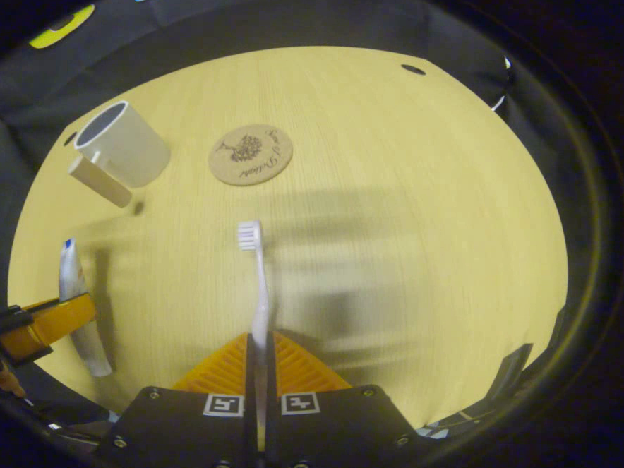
What's the depth of the toothbrush near (261, 318) in this frame (m)? Not visible? Then just say 'absent'.
0.140
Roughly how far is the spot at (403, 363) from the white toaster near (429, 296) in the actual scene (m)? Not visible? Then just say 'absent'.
absent
